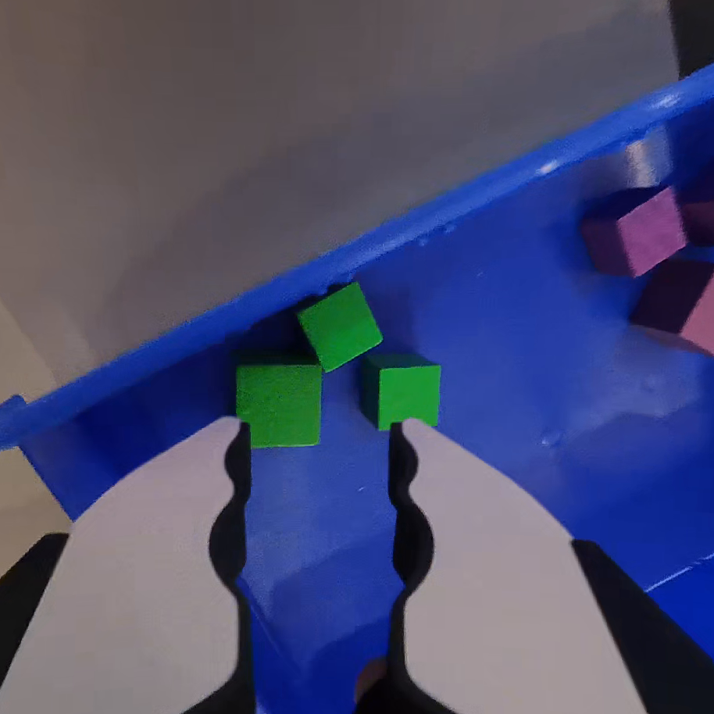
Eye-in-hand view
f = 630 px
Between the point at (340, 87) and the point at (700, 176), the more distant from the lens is the point at (700, 176).
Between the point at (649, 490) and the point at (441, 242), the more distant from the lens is the point at (649, 490).
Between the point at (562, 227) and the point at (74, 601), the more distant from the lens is the point at (562, 227).
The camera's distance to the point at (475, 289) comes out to 22.2 cm.
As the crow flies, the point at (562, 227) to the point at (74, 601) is 19.8 cm.
